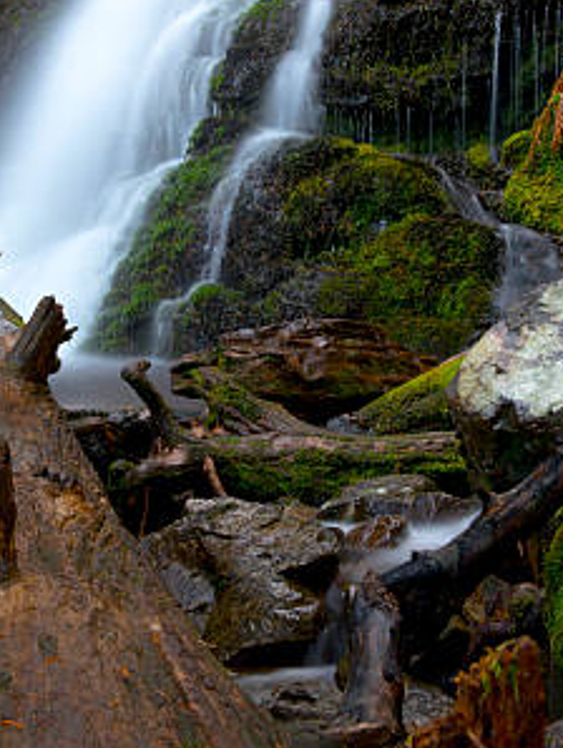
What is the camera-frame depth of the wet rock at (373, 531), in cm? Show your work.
Opposite edges: (347, 540), (407, 526)
Real size across the line of sight ≈ 24.4 cm
Size in pixels = sqrt((407 - 347)^2 + (540 - 526)^2) = 62 px
Focal length ≈ 980 px
Depth = focal length * real size / size in pixels = 980 * 24.4 / 62 = 385.7 cm
